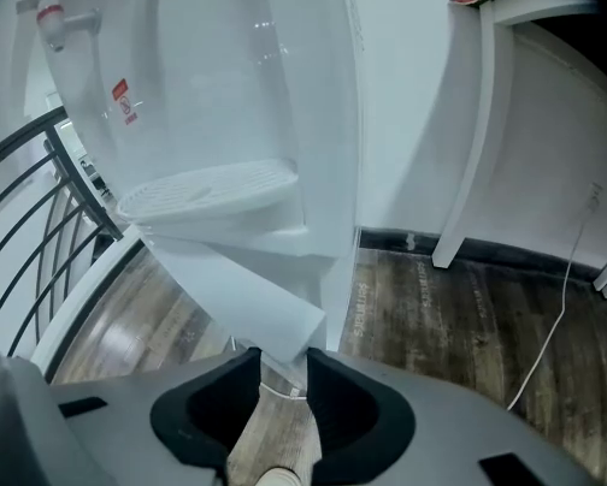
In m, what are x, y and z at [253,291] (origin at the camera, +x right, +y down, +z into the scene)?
(-0.034, 0.033, 0.118)

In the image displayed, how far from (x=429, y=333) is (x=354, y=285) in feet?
0.854

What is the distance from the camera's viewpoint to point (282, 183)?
9.3 centimetres

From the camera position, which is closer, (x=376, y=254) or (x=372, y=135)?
(x=372, y=135)

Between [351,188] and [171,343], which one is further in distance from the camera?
[171,343]

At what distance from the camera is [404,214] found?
54.8 cm

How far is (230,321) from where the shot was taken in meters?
0.105

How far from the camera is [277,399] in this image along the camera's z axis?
13.36 inches

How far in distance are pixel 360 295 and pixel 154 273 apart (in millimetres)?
934

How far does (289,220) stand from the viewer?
0.110 meters

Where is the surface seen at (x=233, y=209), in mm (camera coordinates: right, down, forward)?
(-38, -19, 94)

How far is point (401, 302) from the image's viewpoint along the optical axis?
0.496 metres

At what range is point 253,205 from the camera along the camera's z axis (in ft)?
0.306

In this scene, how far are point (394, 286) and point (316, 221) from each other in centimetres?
53.8

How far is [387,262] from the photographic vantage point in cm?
61.0

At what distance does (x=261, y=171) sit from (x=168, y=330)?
69.1 centimetres

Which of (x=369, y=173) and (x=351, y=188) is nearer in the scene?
(x=351, y=188)
